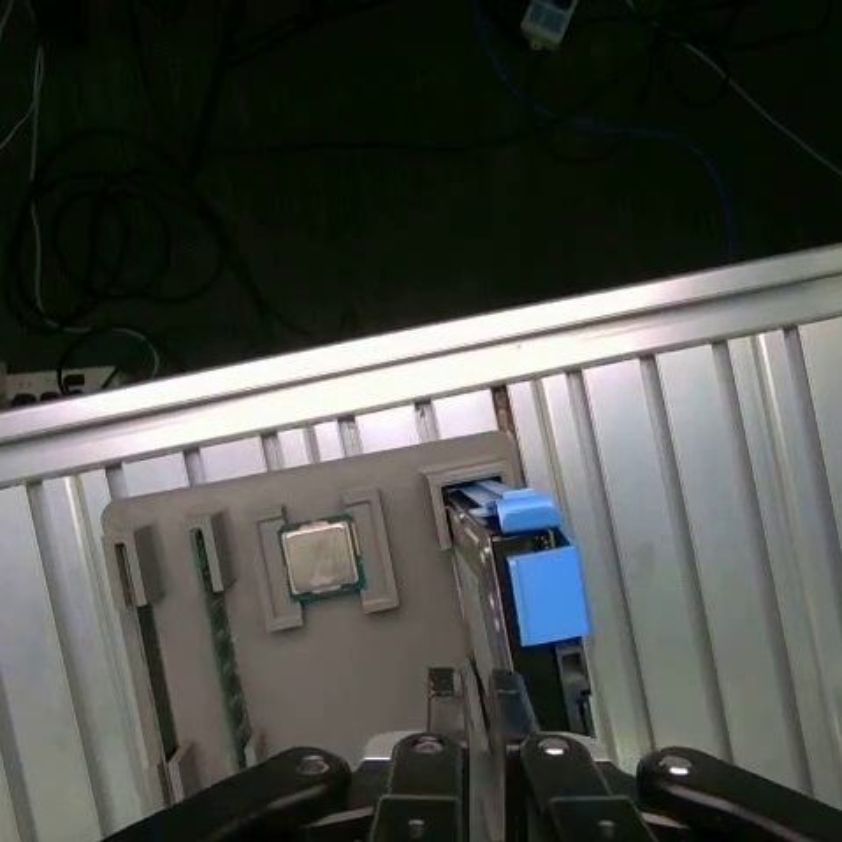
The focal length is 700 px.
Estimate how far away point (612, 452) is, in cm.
36.1
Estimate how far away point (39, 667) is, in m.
0.346
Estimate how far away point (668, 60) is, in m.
1.195
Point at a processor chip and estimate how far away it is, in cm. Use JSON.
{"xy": [320, 549], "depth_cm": 33.3}
